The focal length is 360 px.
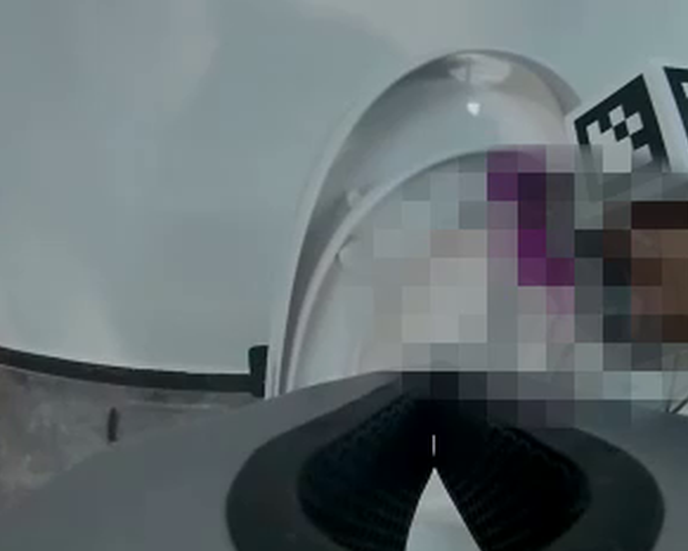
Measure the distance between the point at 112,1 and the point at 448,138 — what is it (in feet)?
1.82

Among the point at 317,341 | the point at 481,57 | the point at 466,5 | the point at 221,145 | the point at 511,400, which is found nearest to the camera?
the point at 511,400

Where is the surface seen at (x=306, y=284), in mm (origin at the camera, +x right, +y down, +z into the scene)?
(-35, 9, 339)

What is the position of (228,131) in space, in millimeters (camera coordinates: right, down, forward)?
(-206, -237, 584)

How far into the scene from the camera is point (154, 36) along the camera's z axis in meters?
0.47

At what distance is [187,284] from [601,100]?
81.8 centimetres

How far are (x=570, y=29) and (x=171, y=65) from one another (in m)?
0.73

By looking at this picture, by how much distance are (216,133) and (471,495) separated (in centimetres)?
62.9

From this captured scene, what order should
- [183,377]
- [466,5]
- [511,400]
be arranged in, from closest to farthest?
[511,400] → [466,5] → [183,377]

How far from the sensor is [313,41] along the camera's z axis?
0.50 meters

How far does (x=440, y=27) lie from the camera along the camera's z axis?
48.9cm

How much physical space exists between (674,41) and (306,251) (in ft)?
3.18

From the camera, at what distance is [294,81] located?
53.8cm

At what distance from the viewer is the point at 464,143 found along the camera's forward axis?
0.34 m

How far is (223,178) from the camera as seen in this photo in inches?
25.29

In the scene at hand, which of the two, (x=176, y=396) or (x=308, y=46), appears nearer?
(x=308, y=46)

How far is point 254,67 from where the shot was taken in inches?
20.29

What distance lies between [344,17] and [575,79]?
49.6cm

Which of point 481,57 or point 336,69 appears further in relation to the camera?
point 336,69

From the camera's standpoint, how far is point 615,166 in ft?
0.45

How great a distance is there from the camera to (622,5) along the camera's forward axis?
1.479ft

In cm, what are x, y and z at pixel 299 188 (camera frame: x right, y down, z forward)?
(-8.8, -16.2, 67.2)

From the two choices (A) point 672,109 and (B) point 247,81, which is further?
(B) point 247,81
